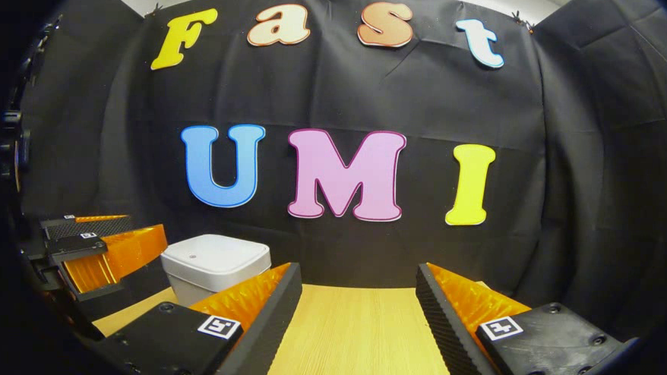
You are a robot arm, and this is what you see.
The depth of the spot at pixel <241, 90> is 69.7 centimeters.
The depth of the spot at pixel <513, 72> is 64.9 centimeters.
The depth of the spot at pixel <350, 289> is 80.1 centimeters.
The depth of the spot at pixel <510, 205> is 70.1 centimeters.
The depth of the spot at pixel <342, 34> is 66.8 centimeters.
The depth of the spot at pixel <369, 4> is 65.5 centimeters.
